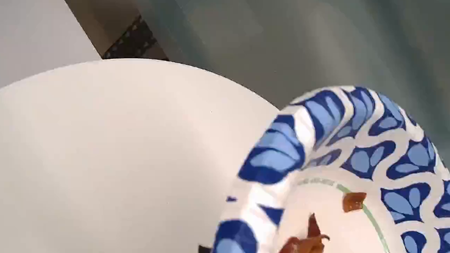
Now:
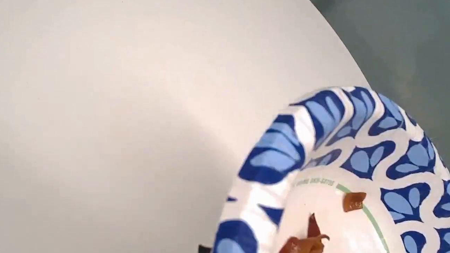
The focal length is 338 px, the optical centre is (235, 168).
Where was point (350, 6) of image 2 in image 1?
hidden
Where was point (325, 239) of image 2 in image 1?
moved
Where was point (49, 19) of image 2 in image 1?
[94, 224]
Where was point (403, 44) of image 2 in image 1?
hidden
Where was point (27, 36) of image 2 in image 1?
[69, 244]
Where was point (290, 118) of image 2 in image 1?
on the gripper
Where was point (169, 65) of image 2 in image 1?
out of view
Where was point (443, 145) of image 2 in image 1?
out of view
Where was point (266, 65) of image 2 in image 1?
out of view
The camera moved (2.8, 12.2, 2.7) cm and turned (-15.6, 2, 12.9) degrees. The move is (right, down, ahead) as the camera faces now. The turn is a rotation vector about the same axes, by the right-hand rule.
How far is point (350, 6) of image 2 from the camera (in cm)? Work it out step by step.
In image 1: hidden, so can't triangulate
Estimated depth ≈ 73.8 cm
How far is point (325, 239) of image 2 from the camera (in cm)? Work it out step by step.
In image 1: it moved, so can't triangulate
Estimated depth ≈ 17.9 cm
